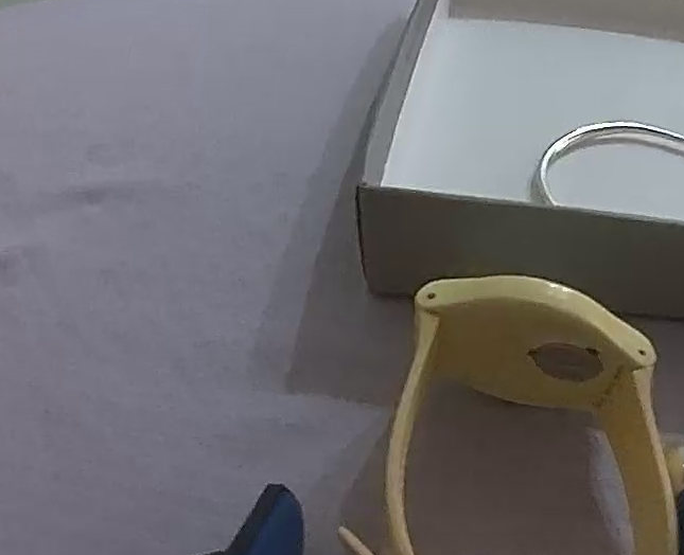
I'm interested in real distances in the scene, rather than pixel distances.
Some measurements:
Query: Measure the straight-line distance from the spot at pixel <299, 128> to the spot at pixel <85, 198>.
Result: 3.2 inches
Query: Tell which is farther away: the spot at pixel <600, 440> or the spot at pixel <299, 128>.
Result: The spot at pixel <299, 128>
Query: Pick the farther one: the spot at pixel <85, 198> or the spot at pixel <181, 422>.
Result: The spot at pixel <85, 198>
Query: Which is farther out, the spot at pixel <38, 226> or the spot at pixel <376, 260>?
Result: The spot at pixel <38, 226>
